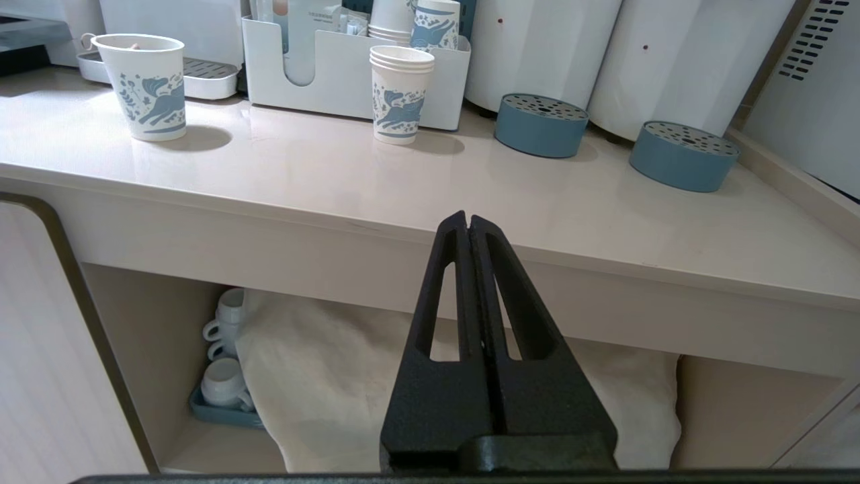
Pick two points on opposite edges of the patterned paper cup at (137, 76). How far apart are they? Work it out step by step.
True size ≈ 10.6 cm
Opposite edges: (137, 34), (139, 139)
Apparent size = √((139 − 137)² + (139 − 34)²) = 105 px
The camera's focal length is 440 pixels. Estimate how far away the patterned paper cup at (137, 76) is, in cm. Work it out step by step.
Distance from the camera = focal length × true size / apparent size = 440 × 10.6 / 105 = 44.4 cm
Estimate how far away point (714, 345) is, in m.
0.433
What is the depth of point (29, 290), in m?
0.444
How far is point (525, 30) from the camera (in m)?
0.589
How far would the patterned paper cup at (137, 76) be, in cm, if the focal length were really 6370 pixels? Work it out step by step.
Distance from the camera = focal length × true size / apparent size = 6370 × 10.6 / 105 = 643.1 cm
